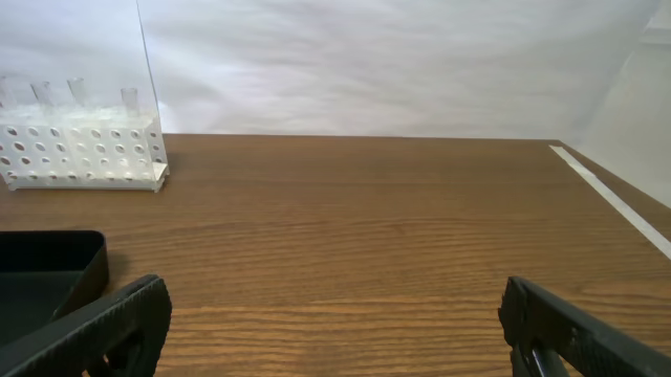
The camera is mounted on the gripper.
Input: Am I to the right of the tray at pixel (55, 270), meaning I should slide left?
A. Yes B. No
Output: A. Yes
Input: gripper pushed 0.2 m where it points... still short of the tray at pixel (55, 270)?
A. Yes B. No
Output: B. No
